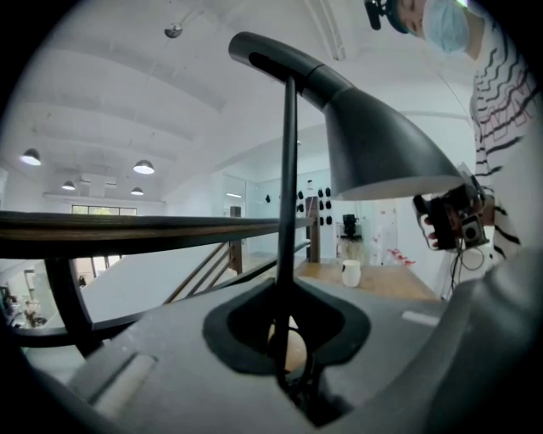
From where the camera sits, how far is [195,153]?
3.33 m

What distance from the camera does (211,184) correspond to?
3.17m

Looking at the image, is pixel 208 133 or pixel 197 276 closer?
pixel 197 276

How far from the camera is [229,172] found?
378.3 centimetres

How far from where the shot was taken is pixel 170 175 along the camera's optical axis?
4448 mm

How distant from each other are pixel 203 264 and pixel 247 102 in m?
3.38

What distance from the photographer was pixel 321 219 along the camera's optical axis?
3629 mm

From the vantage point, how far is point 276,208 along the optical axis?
4.39m

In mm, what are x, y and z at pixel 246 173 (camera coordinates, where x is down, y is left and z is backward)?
(-1531, 1056, -4372)

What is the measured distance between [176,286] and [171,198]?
4.85 m

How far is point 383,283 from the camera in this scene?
504mm

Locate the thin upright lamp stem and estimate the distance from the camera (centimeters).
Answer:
(288,195), 10.0 centimeters

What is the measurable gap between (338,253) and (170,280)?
4143 mm

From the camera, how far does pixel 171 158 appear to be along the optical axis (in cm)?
390.6

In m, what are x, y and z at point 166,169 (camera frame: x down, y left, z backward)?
(-1.982, 4.679, -4.319)

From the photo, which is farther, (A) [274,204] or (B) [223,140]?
(A) [274,204]

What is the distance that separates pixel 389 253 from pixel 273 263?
215.2 cm

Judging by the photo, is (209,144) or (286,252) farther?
(209,144)
